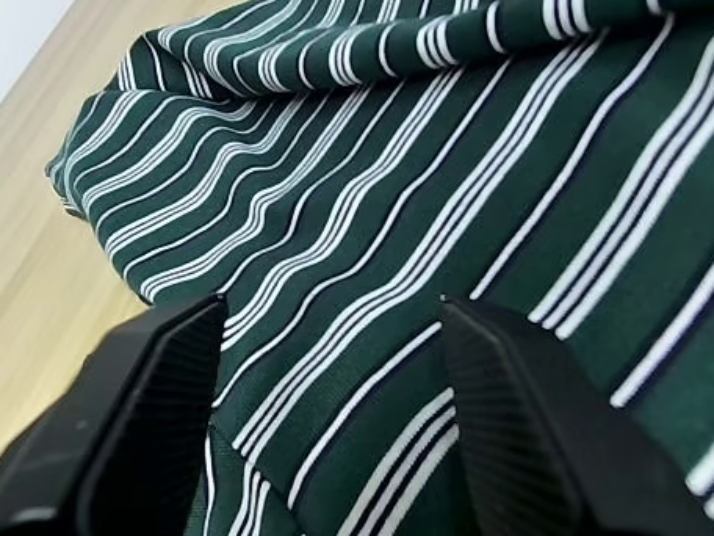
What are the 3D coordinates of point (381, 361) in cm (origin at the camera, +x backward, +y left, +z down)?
(-11.8, -0.6, 2.3)

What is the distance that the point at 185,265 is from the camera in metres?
0.179

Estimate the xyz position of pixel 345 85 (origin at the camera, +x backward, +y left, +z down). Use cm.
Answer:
(-18.0, 0.5, -7.0)

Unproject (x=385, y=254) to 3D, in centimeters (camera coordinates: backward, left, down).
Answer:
(-13.7, -0.8, -0.4)

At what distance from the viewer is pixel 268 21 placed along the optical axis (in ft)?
0.782

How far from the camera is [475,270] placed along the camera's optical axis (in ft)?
0.394

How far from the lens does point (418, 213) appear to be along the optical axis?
0.451 feet

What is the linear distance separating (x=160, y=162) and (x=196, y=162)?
23 mm

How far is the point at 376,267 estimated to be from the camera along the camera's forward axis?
5.37 inches

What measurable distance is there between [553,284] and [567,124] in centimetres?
4.3

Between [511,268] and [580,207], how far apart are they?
0.067 ft

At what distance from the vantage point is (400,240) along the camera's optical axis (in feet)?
0.448

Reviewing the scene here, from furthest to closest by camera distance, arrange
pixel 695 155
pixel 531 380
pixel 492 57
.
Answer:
pixel 492 57 > pixel 695 155 > pixel 531 380

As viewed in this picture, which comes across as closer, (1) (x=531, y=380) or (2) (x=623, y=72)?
(1) (x=531, y=380)

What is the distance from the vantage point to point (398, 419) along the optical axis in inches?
4.30

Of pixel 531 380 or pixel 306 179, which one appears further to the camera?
pixel 306 179

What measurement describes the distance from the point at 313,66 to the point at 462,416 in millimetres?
146

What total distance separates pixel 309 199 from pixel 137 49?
0.164 m

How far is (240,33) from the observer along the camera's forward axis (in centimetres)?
23.5

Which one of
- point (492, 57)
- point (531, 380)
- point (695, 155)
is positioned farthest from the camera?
point (492, 57)

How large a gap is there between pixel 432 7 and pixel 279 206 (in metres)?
0.094

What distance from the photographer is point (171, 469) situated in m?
0.070

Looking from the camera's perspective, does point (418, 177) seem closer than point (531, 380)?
No
